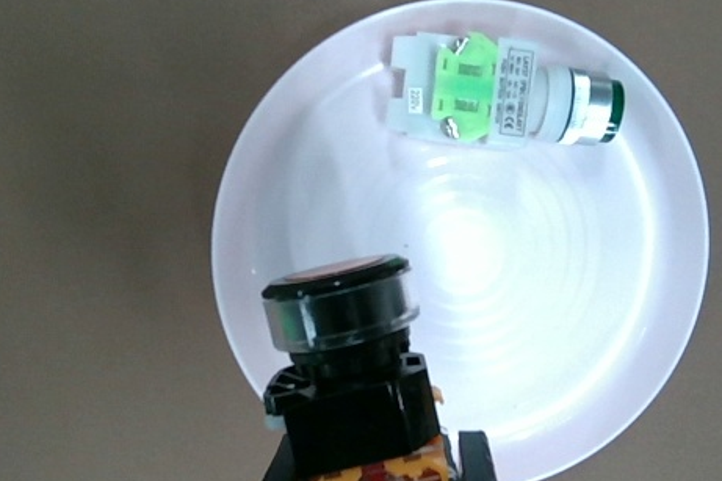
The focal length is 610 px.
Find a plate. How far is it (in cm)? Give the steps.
Position in the image: (558, 256)
Endpoints: (239, 141), (697, 312)
Size in the image = sqrt((697 - 239)**2 + (312 - 141)**2) = 489 px
Real size ~ 18.4 cm
Depth = focal length * real size / size in the image = 610 * 18.4 / 489 = 23.0 cm
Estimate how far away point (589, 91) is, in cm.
21.0
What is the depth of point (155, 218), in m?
0.227
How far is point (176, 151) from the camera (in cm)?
22.4
